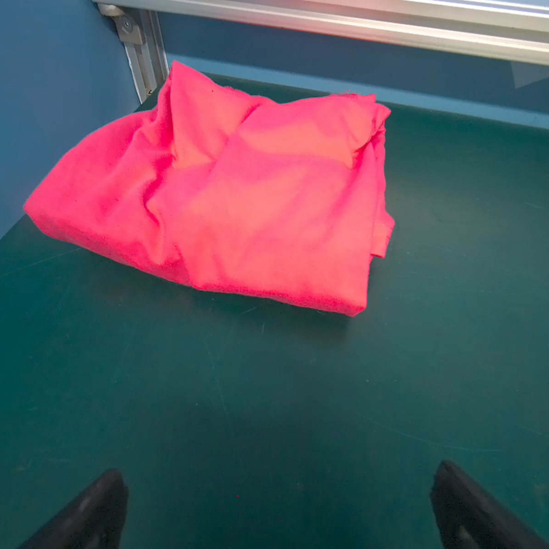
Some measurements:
How much space is there between your fingertips and the cloth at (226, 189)?
a: 0.04 meters b: 0.14 meters c: 0.08 meters
b
